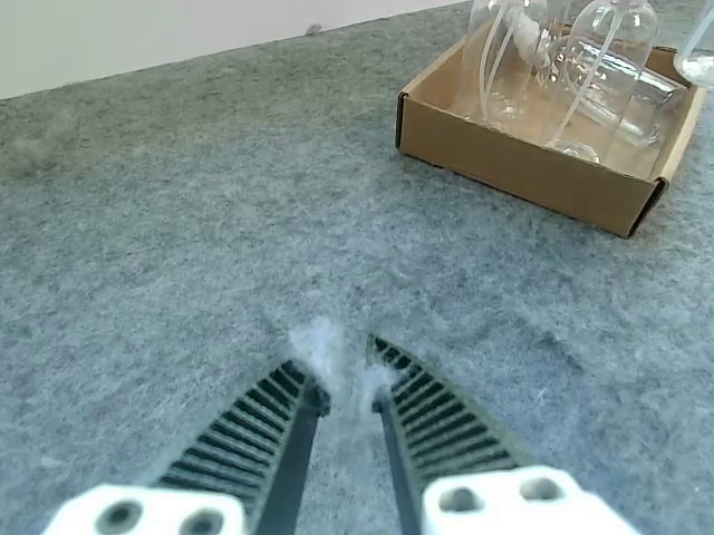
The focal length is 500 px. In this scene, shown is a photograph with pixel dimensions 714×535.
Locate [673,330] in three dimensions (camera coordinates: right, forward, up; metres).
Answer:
(0.145, 0.232, -0.029)

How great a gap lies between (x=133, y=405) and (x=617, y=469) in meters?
0.19

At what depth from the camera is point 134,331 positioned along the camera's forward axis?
233 millimetres

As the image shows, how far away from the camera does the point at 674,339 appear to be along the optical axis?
22.9 centimetres

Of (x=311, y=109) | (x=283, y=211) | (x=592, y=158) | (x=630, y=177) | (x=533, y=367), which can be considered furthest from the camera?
(x=311, y=109)

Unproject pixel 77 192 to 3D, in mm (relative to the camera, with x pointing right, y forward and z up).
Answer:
(-165, 300, 44)

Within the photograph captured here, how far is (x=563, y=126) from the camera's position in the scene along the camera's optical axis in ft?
1.09

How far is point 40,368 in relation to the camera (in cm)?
22.0

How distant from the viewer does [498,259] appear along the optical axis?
0.26m

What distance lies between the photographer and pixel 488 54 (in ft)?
1.01

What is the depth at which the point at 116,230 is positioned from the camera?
27.9 centimetres

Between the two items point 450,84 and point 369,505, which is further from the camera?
point 450,84

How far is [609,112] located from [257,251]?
0.25m

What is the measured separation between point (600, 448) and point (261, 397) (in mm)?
148

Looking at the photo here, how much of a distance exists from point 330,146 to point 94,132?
0.16 metres

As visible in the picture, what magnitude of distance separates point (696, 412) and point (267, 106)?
1.019 ft

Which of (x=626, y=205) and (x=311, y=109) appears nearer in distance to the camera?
(x=626, y=205)

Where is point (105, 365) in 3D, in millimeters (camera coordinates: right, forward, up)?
(-110, 221, -43)

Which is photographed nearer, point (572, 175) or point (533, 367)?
point (533, 367)

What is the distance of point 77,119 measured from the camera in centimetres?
35.2

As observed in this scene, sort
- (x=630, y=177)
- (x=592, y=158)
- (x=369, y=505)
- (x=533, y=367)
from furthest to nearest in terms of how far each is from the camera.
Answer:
(x=592, y=158), (x=630, y=177), (x=533, y=367), (x=369, y=505)

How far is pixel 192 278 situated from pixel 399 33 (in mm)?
302

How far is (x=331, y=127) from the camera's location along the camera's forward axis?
0.34 metres
